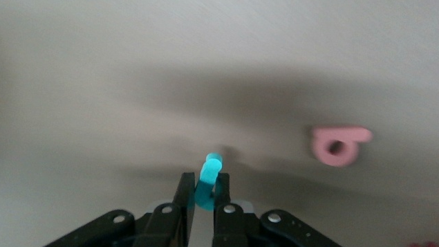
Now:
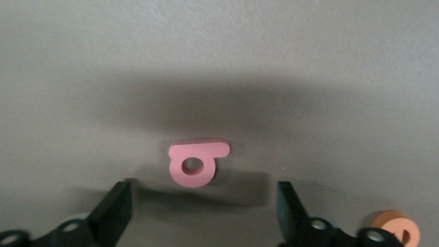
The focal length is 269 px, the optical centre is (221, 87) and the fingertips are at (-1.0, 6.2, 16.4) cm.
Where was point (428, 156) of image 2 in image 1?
out of view
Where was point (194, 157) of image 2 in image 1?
[337, 140]
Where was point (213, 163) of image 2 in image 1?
[355, 146]
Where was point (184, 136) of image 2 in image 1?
[326, 122]
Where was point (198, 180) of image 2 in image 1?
[342, 160]
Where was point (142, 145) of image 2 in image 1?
[284, 127]
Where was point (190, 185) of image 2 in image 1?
[334, 163]
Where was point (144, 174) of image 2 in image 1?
[287, 152]
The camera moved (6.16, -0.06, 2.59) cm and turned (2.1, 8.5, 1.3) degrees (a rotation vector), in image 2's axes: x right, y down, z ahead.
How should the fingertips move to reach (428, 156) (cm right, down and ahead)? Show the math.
In image 1: out of view, so can't triangulate
Estimated depth: about 15.7 cm
Right of the camera: about 12.3 cm
Down from the camera: about 4.1 cm
From the fingertips = (right, down, depth) - fingertips = (12.3, 4.1, 15.7) - (-1.0, 6.2, 16.4) = (13.3, -2.1, -0.7) cm
Would closing now pinch that exact spot? no
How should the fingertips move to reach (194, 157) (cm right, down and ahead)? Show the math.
In image 1: (337, 140)
Lens distortion: small
Without the rotation = (337, 140) rotated by (-2.1, -8.5, -1.3) degrees = (294, 145)
Parallax in x = 294 - 194 = 100 px
Pixels from centre = 294 - 221 = 73 px
Depth = (focal length * move right - pixels from centre * move ahead) / parallax = (269 * 6.16 - 73 * 2.59) / 100 = (1657.04 - 189.07) / 100 = 1467.97 / 100 = 14.7 cm
Right of the camera = (x - centre x) * depth / focal length = (194 - 221) * 14.7 / 269 = -1.5 cm
Down from the camera = (y - centre y) * depth / focal length = (157 - 87) * 14.7 / 269 = 3.8 cm
From the fingertips = (right, down, depth) - fingertips = (-1.5, 3.8, 14.7) - (-1.0, 6.2, 16.4) = (-0.5, -2.4, -1.7) cm
Would closing now pinch that exact spot? no
